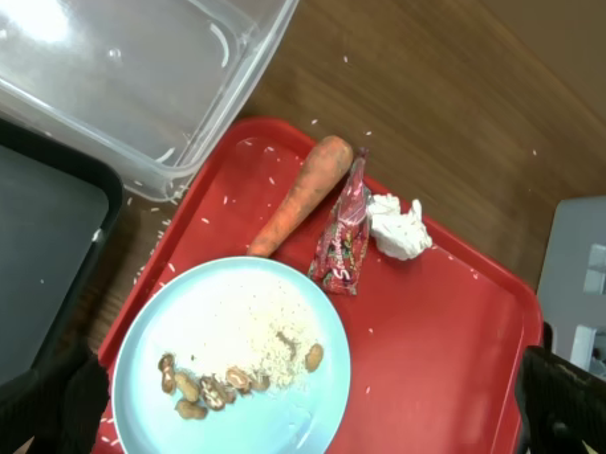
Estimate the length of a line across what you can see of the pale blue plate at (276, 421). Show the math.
Physical size: about 18.2 cm
Opposite edges: (120, 355), (349, 355)
Size in the image = 349 - 120 = 229 px
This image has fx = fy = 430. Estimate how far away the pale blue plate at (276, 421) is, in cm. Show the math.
Depth = focal length * physical size / size in the image = 430 * 18.2 / 229 = 34.2 cm
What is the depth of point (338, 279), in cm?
39.1
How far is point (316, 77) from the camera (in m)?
0.422
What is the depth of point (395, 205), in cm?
39.8
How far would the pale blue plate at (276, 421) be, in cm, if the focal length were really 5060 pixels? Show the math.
Depth = focal length * physical size / size in the image = 5060 * 18.2 / 229 = 402.1 cm
